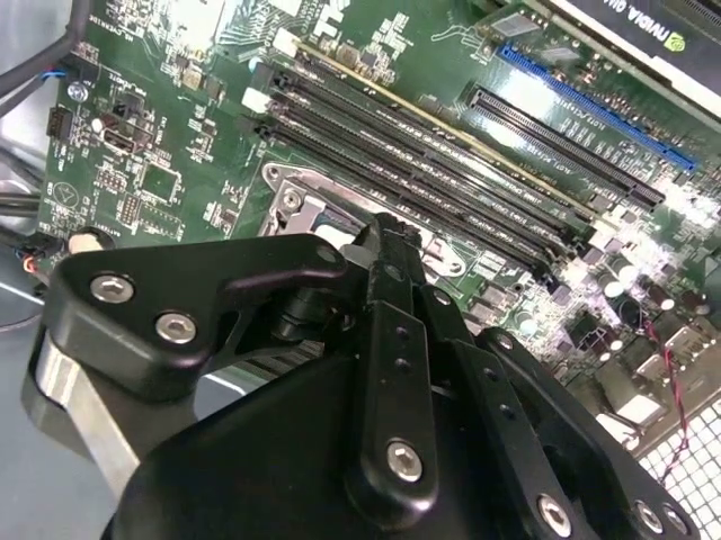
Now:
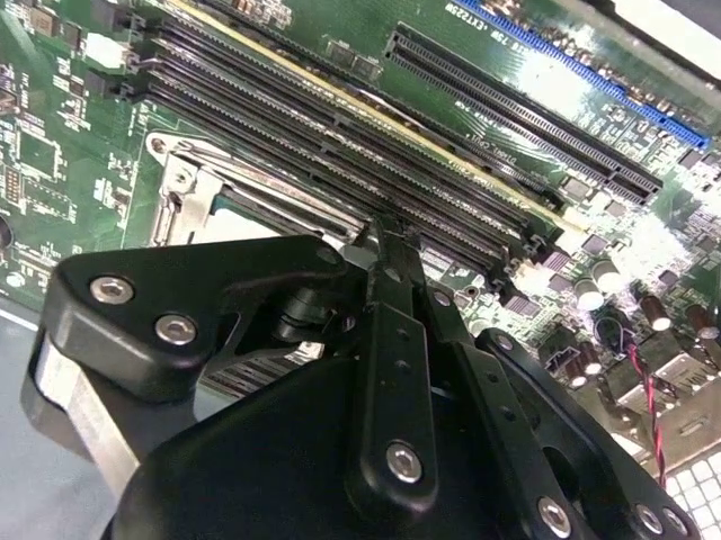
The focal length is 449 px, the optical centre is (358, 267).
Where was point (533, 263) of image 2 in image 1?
[572, 260]
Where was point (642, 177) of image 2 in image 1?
[651, 192]
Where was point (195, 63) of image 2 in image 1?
[312, 110]
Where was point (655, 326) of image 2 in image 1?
[663, 306]
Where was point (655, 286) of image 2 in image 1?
[658, 277]
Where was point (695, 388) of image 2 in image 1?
[694, 355]
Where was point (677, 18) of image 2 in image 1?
[703, 90]
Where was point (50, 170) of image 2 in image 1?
[167, 196]
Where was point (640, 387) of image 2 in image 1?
[654, 357]
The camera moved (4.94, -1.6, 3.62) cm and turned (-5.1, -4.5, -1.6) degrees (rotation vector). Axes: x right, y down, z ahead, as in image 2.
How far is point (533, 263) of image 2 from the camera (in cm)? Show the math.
In image 1: (572, 260)
Lens distortion: small
With the camera's turn undone = (572, 260) rotated by (5.1, 4.5, 1.6) degrees = (619, 225)
Parallax in x = 619 - 533 = 86 px
Pixels from centre = 619 - 358 = 261 px
Depth = (focal length × move right - pixels from centre × move ahead) / parallax = (449 × 4.94 - 261 × 3.62) / 86 = (2218.06 - 944.82) / 86 = 1273.24 / 86 = 14.8 cm
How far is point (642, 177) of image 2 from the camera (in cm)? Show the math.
In image 1: (651, 192)
Lens distortion: small
With the camera's turn undone = (651, 192) rotated by (5.1, 4.5, 1.6) degrees = (713, 154)
Parallax in x = 713 - 642 = 71 px
Pixels from centre = 713 - 358 = 355 px
Depth = (focal length × move right - pixels from centre × move ahead) / parallax = (449 × 4.94 - 355 × 3.62) / 71 = (2218.06 - 1285.1) / 71 = 932.96 / 71 = 13.1 cm
